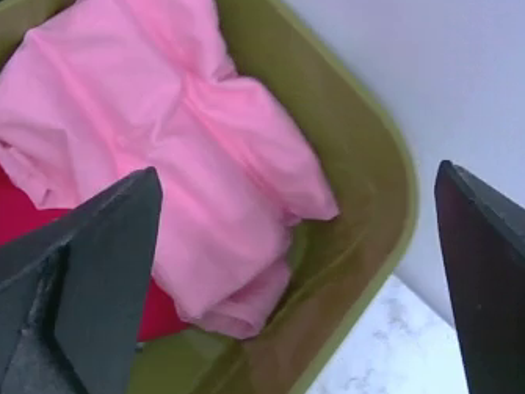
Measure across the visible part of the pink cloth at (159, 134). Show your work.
Physical size: about 25.4 cm
Endpoints: (61, 12), (285, 290)
Size in the image = sqrt((285 - 61)^2 + (290 - 12)^2) = 357 px
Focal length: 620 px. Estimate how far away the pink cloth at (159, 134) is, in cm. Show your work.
Depth = focal length * physical size / size in the image = 620 * 25.4 / 357 = 44.1 cm
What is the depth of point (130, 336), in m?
0.12
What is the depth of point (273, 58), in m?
0.46
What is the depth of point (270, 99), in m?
0.46
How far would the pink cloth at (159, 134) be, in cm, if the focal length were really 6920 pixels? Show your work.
Depth = focal length * physical size / size in the image = 6920 * 25.4 / 357 = 492.3 cm
